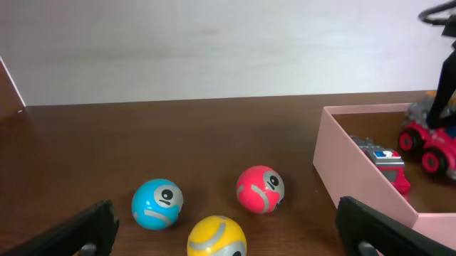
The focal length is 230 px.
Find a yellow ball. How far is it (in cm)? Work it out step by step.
Pixel: (216, 237)
Opposite edges: (189, 236), (244, 236)
Span in pixels = 244 − 189 = 55 px
Real span ≈ 5.3 cm
Depth = focal length × real span / span in pixels = 230 × 5.3 / 55 = 22.2 cm
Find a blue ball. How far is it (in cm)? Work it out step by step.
Pixel: (157, 203)
Opposite edges: (148, 229), (165, 179)
Span in pixels = √((165 − 148)² + (229 − 179)²) = 53 px
Real span ≈ 5.7 cm
Depth = focal length × real span / span in pixels = 230 × 5.7 / 53 = 24.7 cm
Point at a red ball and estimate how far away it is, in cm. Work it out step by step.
Pixel: (260, 188)
Opposite edges: (236, 189), (283, 189)
Span in pixels = 283 − 236 = 47 px
Real span ≈ 5.6 cm
Depth = focal length × real span / span in pixels = 230 × 5.6 / 47 = 27.4 cm
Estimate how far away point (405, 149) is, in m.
0.338
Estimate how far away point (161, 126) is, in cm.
50.3
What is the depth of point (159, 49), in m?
0.559
